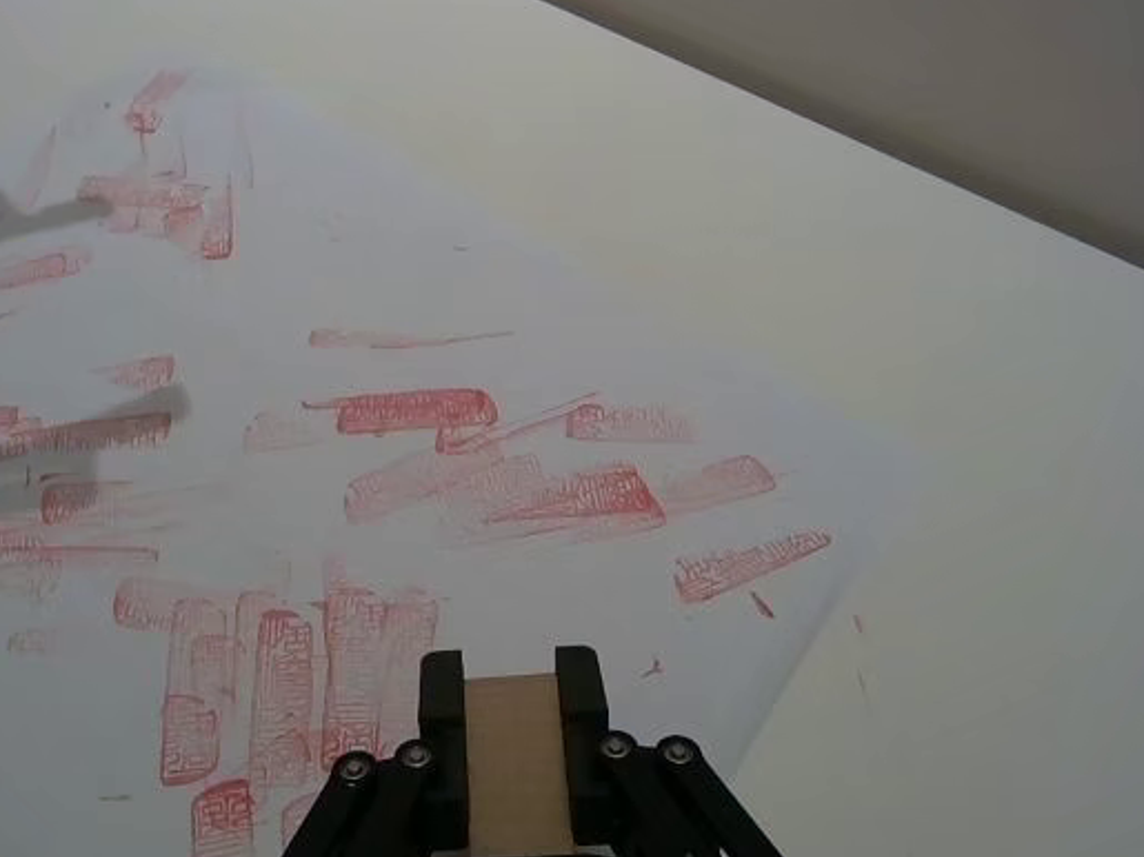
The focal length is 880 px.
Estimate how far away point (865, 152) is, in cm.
26.9
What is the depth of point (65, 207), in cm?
26.6
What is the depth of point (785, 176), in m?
0.264
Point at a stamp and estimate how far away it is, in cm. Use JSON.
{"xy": [514, 762], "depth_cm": 15.1}
